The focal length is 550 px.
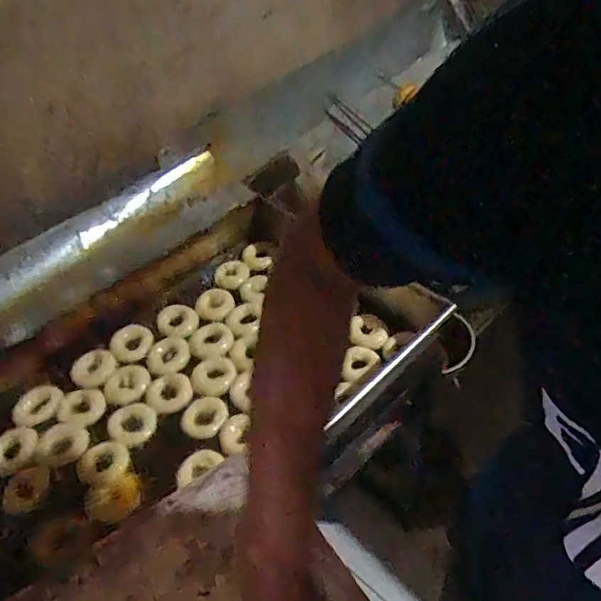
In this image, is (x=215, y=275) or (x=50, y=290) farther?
(x=215, y=275)

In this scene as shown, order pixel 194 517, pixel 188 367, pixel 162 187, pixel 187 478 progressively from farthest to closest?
1. pixel 162 187
2. pixel 188 367
3. pixel 187 478
4. pixel 194 517

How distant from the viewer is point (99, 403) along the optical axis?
88.7 centimetres

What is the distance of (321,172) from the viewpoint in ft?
3.598

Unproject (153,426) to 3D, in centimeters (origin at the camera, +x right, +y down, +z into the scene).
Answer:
(-22.8, 19.6, 84.7)

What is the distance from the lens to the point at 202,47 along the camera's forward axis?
0.680 m

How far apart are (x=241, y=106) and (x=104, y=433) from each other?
57.3 cm

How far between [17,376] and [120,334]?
0.580 ft

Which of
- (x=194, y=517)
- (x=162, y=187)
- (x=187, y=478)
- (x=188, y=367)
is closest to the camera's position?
(x=194, y=517)

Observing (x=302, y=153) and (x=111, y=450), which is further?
(x=302, y=153)

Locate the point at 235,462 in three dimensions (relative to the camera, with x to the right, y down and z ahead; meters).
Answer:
(-0.082, 0.206, 0.692)

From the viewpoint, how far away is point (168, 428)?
2.763 ft

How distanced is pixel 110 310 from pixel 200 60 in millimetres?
466

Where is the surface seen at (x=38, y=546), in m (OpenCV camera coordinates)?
(-0.362, 0.340, 0.753)

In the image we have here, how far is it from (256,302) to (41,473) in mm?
439

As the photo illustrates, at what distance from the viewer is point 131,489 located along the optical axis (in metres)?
0.788

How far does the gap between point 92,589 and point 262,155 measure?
867 mm

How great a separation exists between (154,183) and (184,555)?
25.75 inches

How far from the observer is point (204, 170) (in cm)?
106.4

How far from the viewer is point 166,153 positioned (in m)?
1.003

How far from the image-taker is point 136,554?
61.7 cm

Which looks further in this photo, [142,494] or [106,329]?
[106,329]

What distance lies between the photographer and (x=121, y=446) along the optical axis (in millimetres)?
824
